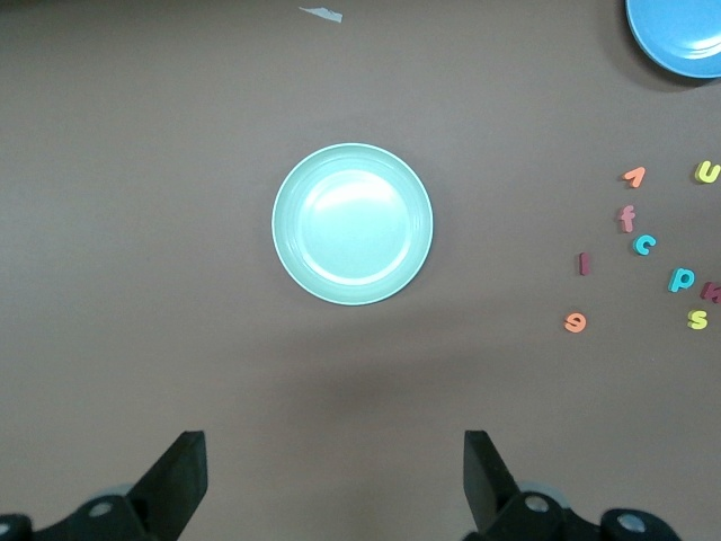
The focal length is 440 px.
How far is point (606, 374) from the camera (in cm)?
57.5
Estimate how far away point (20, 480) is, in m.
0.607
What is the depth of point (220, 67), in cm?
54.2
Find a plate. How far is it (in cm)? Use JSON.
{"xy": [352, 209], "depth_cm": 55.2}
